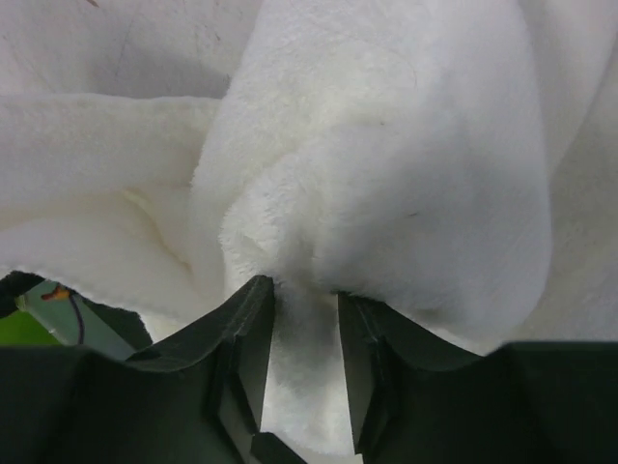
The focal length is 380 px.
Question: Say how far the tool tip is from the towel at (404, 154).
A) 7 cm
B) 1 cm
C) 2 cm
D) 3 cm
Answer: A) 7 cm

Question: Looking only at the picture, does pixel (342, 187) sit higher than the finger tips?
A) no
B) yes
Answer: B) yes

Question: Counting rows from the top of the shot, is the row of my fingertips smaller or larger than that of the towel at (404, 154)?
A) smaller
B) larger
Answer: B) larger

